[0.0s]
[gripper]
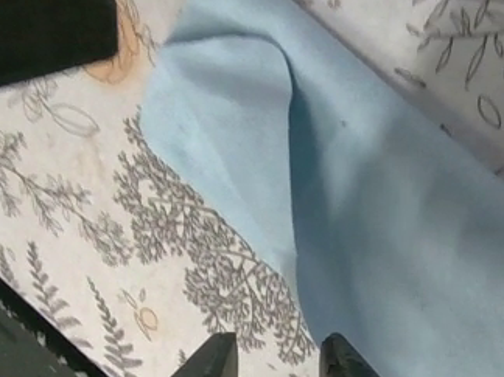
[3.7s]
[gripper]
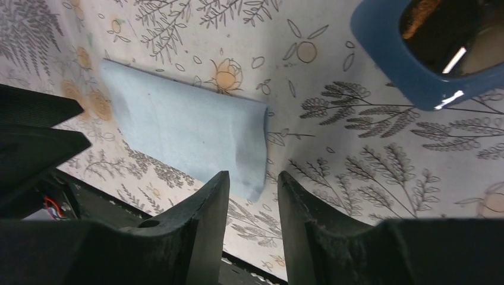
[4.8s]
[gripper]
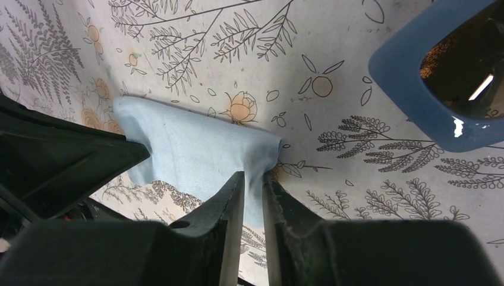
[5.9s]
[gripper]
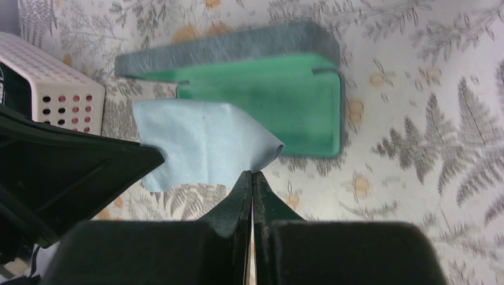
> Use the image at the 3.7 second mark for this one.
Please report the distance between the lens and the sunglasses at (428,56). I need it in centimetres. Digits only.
7.7
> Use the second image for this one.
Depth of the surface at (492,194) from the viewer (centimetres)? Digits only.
10.1
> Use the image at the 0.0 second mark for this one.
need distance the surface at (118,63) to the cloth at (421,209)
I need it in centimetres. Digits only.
9.7
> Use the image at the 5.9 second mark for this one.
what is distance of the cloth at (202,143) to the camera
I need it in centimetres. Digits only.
17.8
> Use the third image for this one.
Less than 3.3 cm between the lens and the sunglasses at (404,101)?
no
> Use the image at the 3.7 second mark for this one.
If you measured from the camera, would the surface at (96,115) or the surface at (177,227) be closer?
surface at (177,227)
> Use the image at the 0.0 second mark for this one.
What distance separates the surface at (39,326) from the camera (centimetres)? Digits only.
26.1
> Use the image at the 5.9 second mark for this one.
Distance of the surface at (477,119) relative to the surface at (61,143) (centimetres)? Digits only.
25.3
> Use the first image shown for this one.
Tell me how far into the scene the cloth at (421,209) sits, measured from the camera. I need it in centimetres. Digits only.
15.6
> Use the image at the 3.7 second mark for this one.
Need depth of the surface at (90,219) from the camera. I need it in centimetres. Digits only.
36.7
